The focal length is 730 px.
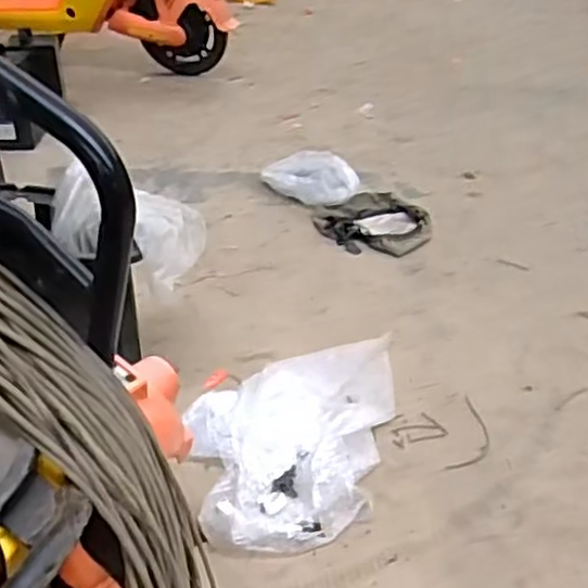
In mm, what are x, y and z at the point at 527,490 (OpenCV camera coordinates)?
(366, 308, 1131)

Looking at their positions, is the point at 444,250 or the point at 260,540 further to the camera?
the point at 444,250

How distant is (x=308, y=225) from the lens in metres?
1.865

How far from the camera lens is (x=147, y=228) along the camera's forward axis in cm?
116.3

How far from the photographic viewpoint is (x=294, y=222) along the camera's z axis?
187.8cm

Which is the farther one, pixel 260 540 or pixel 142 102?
pixel 142 102

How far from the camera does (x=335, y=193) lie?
191.5cm

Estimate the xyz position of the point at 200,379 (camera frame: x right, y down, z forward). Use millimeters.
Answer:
(-170, 155, 1347)

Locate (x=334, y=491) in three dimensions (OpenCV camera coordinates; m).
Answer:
(0.061, 0.296, 1.097)

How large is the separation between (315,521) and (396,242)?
866mm

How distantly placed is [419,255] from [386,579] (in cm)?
90.6

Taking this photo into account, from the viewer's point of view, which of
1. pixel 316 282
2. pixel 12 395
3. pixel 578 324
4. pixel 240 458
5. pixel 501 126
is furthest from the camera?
pixel 501 126

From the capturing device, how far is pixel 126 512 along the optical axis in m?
0.453

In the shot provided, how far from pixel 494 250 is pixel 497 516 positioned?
33.26 inches

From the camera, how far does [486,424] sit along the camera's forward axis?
125.1 centimetres

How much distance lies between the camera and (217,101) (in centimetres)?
258.9

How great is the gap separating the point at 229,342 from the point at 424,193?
80.9 centimetres

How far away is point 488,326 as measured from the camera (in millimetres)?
1497

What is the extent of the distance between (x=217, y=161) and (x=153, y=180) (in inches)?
9.22

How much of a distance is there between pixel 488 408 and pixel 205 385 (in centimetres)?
50.6

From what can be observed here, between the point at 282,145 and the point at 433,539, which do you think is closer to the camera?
the point at 433,539

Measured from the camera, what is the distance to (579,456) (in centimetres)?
119.3

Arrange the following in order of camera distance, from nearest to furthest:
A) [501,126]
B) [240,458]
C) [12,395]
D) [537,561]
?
[12,395], [537,561], [240,458], [501,126]
